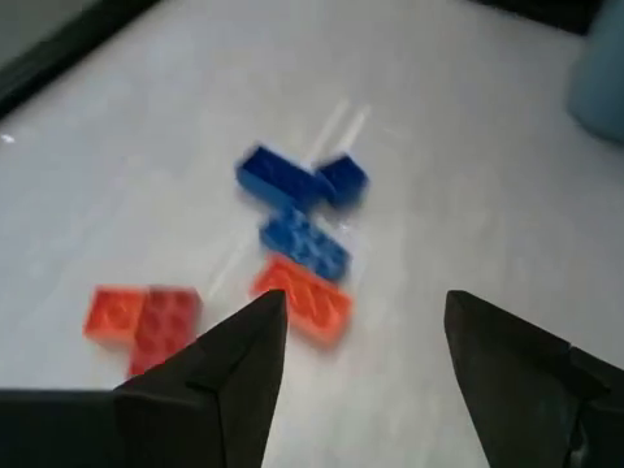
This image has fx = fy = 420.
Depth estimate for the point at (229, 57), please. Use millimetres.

Around 443 mm

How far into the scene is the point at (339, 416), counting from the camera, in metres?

Around 0.262 m

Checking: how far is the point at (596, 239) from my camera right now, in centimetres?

Around 34.8 cm

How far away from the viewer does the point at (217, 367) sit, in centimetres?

Around 6.7 cm

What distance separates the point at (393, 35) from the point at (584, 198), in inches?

Around 10.6 in

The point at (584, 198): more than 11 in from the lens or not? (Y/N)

Y

